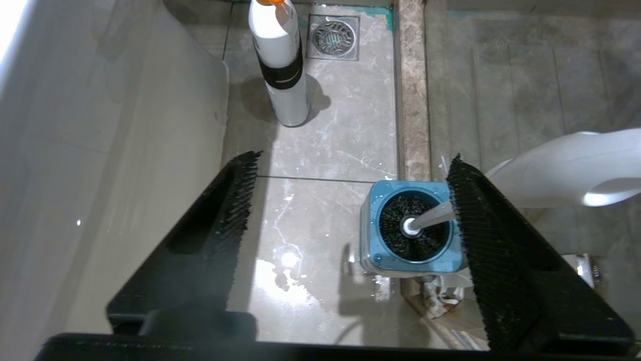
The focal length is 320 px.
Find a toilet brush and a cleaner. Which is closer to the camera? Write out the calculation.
Toilet brush: pixel (566, 168), depth ≈ 11.1 cm
Cleaner: pixel (282, 65), depth ≈ 40.4 cm
Comparison: 11.1 < 40.4
Closer to the camera: toilet brush
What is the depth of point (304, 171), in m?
0.557
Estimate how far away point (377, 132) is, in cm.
57.7
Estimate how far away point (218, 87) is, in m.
0.550
